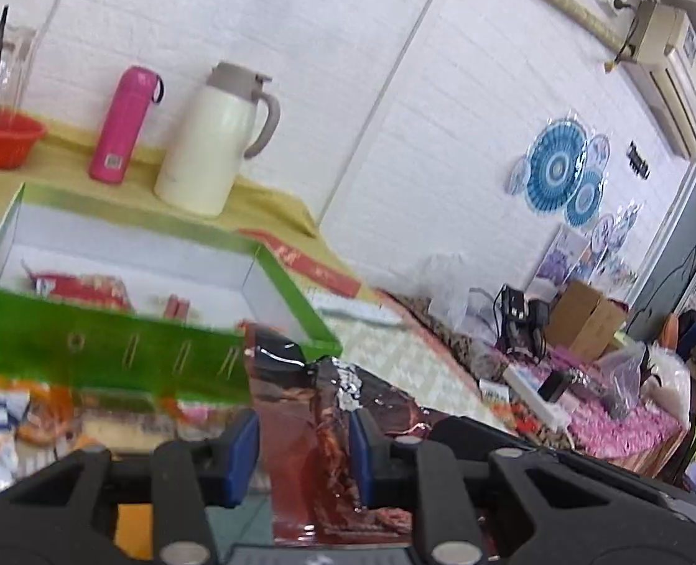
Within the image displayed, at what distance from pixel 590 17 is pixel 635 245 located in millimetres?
1166

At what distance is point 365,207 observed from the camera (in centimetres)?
105.4

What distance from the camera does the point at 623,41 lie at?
1145mm

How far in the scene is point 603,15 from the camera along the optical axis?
3.582ft

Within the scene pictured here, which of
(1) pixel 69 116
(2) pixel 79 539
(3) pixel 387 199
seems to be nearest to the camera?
(2) pixel 79 539

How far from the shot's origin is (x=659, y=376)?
1439 millimetres

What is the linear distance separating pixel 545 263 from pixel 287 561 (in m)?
1.607

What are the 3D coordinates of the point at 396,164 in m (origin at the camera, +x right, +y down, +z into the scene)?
(0.112, -0.270, 1.037)

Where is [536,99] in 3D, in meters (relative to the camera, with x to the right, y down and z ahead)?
(0.523, -0.510, 1.139)

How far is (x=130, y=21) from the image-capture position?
0.634 meters

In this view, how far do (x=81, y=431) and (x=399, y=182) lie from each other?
0.936 m

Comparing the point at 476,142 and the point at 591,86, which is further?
the point at 591,86

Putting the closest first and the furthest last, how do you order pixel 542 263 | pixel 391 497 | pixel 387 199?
pixel 391 497
pixel 387 199
pixel 542 263

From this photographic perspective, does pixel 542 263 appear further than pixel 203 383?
Yes

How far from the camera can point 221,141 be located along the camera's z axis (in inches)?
28.00

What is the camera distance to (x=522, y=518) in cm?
6.9

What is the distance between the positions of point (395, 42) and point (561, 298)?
111.7cm

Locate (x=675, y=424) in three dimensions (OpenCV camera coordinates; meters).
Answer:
(1.352, 0.556, 1.488)

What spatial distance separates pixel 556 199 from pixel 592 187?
0.705 ft

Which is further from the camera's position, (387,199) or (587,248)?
(587,248)

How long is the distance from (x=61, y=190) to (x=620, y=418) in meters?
1.419

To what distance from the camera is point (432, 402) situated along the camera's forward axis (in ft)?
1.693

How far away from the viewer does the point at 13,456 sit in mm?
178
